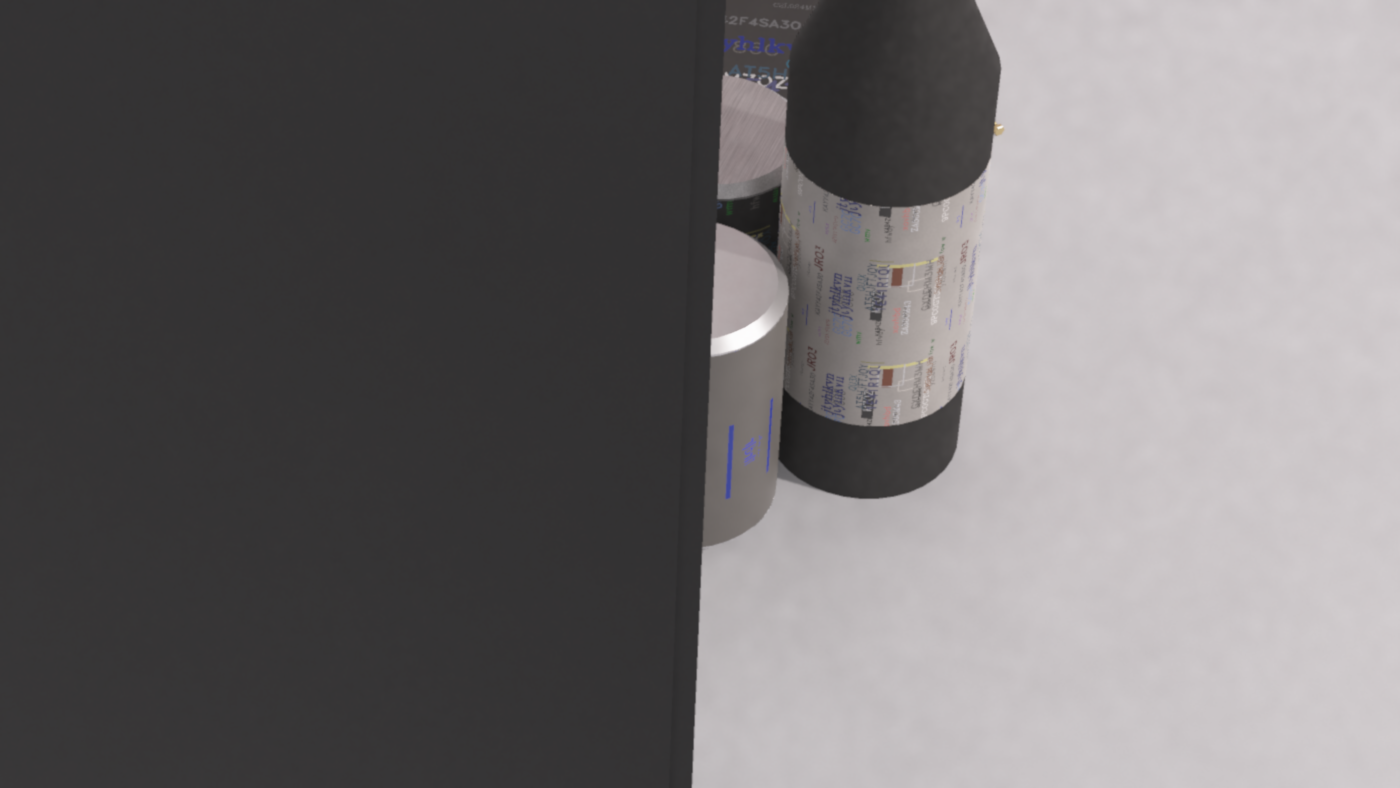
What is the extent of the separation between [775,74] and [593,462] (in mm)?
733

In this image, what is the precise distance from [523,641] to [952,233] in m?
0.477

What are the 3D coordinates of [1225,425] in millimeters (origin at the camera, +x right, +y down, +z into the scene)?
(210, 13, 1329)

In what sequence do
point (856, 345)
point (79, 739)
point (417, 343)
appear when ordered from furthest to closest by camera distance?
point (856, 345), point (79, 739), point (417, 343)

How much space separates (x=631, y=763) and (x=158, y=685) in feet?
0.374

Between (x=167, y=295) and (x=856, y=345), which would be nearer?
(x=167, y=295)

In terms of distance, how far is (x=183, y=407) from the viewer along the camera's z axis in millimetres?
708

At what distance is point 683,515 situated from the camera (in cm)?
74.2

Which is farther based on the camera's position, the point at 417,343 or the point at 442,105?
the point at 417,343

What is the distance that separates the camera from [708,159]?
26.38 inches

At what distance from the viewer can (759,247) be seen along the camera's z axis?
1232 millimetres

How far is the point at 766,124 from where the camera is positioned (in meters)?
1.283

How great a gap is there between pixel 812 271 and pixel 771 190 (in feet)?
0.171

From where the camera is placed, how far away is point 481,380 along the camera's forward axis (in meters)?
0.706

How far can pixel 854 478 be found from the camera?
50.65 inches

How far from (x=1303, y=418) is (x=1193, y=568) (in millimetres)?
99

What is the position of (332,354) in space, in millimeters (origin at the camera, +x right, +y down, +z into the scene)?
(-77, -8, 699)

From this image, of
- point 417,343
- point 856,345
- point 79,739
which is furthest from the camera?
point 856,345

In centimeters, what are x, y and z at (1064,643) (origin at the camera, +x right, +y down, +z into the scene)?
(13.6, 9.3, 124.3)

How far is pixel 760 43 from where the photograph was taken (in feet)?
4.771

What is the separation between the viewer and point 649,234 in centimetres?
67.9

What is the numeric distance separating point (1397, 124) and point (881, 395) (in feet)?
1.125

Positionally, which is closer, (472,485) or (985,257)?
(472,485)
